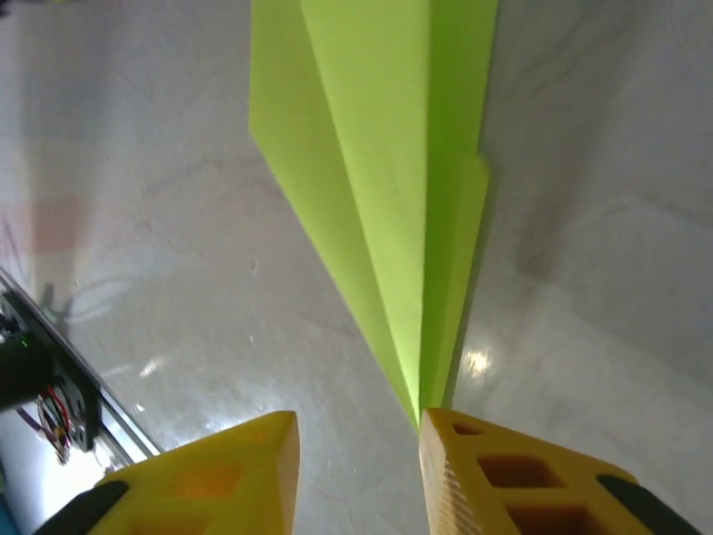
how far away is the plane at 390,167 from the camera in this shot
13.4 cm
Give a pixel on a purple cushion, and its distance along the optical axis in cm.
I'd need a view that shows the purple cushion, and this one doesn't.
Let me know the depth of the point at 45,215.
34.0 cm
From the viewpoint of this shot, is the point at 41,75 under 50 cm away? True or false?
true
